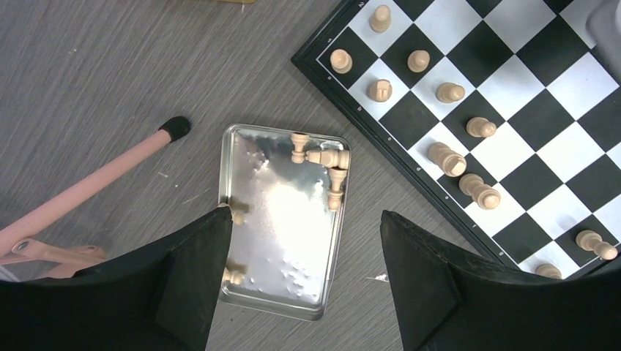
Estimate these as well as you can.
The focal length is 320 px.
Q: Rejecting the object shown higher in the frame, which of the dozen pale beige wooden chessmen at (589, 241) or the toppled pawn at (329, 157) would be chosen?
A: the dozen pale beige wooden chessmen
Q: Because of the dozen pale beige wooden chessmen, which side of the frame is the safe lane, right or left?
A: left
Q: Which side of the toppled pawn is the inner side, facing the dozen pale beige wooden chessmen, in the image, right or left?
A: right
Q: In top-left-origin pixel coordinates, is the y of the toppled pawn minus the y of the dozen pale beige wooden chessmen positive or negative?
A: negative
Q: In a left-to-right mirrored copy of this picture, which half holds the part of the board at (512, 47): left or right?
A: left
